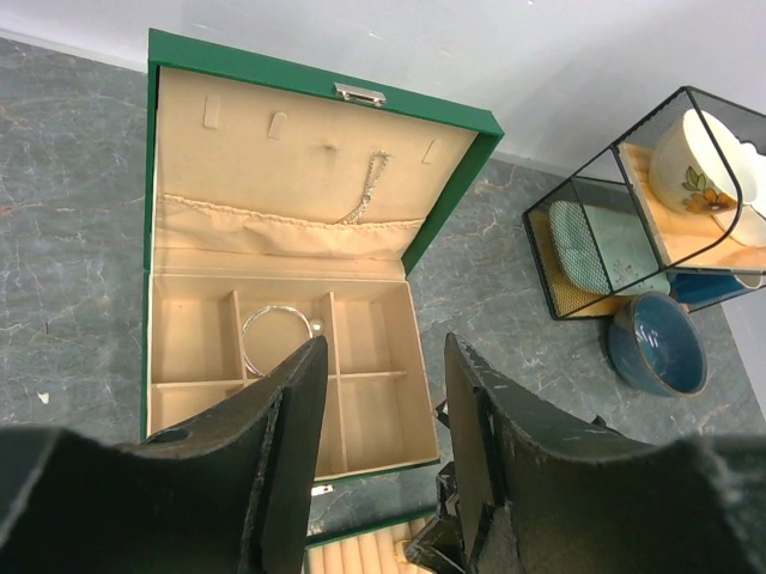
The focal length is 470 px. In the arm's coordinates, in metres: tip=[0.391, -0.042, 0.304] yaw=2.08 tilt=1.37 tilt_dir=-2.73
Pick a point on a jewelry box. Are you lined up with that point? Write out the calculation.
Jewelry box: at (304, 184)
Where the gripper would land if lowered straight down: (238, 456)
Error right in the image ≈ 0.002 m
Error up in the image ≈ 0.176 m
Image right, in the arm's axes = (cos(yaw), sin(yaw)) = (cos(2.08), sin(2.08)) = (-0.487, 0.873)
Image up, in the arm's axes = (-sin(yaw), cos(yaw)) = (-0.873, -0.487)
Move = error right * image right + error up * image up = 0.002 * (-0.487, 0.873) + 0.176 * (-0.873, -0.487) = (-0.155, -0.084) m
Goal = tip + move = (0.391, -0.042) + (-0.155, -0.084) = (0.236, -0.126) m
Distance to move = sqrt((-0.155)^2 + (-0.084)^2) = 0.176 m
Lined up (within 0.02 m)? 0.176 >= 0.02, so no
